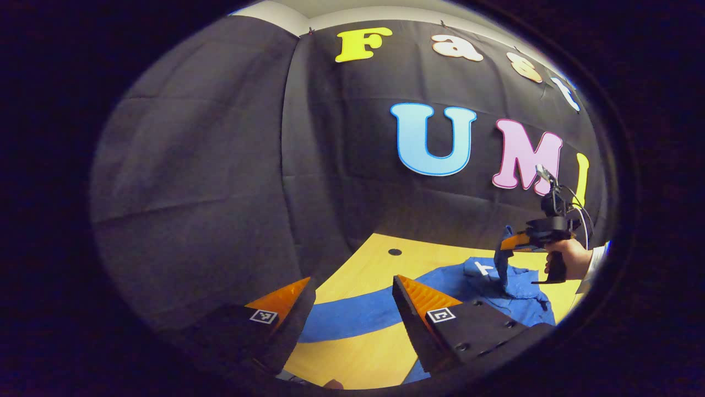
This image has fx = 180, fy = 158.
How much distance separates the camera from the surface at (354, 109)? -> 62.0 cm
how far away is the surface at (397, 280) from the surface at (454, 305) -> 6.6 cm
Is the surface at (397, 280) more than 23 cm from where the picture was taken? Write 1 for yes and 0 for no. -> 0
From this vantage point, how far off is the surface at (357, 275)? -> 51.0 cm
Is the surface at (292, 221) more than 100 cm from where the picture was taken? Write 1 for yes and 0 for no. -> 0
